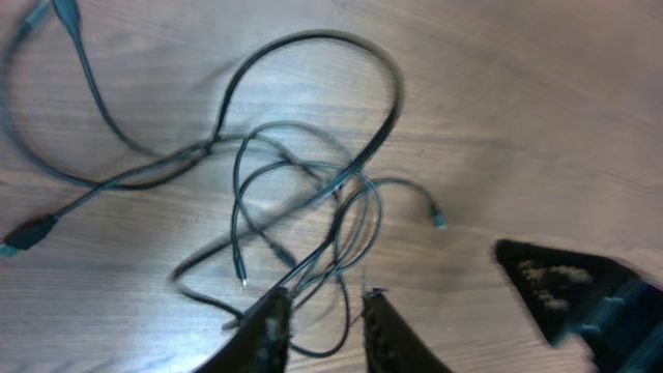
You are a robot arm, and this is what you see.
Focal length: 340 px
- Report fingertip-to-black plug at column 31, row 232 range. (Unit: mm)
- 293 mm
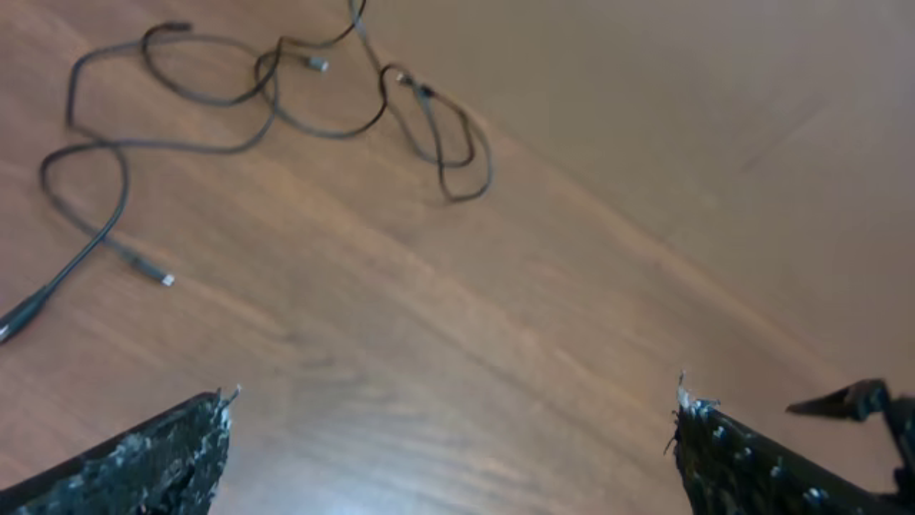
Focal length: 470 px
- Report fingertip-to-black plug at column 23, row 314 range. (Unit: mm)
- 360 mm
